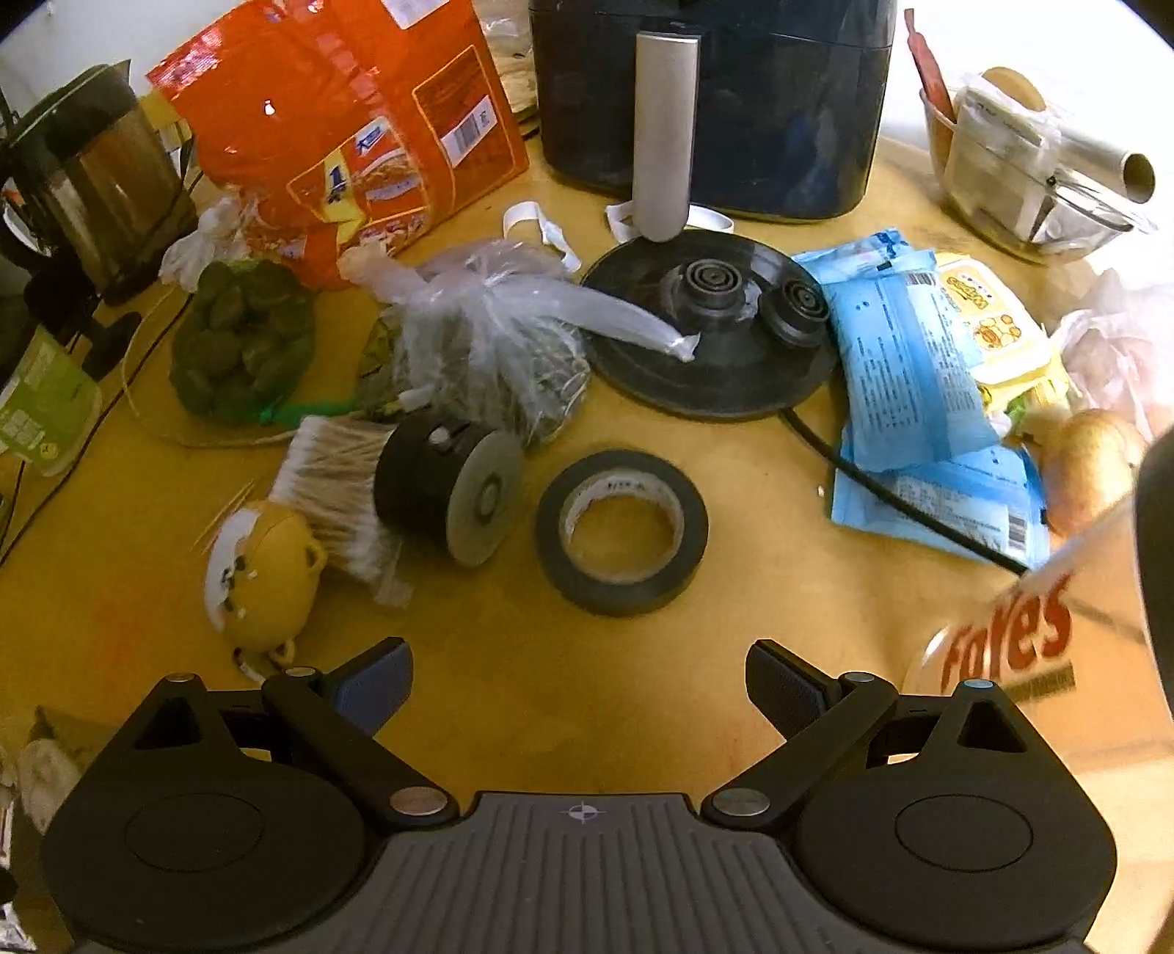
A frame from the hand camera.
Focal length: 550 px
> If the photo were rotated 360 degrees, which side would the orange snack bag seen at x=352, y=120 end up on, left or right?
Left
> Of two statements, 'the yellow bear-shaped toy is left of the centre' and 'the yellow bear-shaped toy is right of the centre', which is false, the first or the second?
The second
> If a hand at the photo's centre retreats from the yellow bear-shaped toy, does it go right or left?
Right
